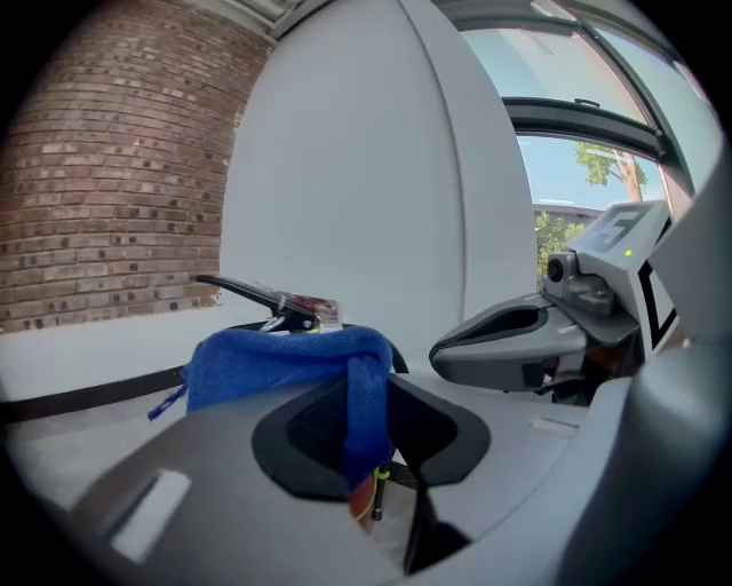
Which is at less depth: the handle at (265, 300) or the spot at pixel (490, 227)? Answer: The closer one is the handle at (265, 300).
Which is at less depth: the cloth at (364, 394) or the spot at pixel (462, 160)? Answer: The closer one is the cloth at (364, 394).
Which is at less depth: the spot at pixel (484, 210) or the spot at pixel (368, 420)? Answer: The closer one is the spot at pixel (368, 420).
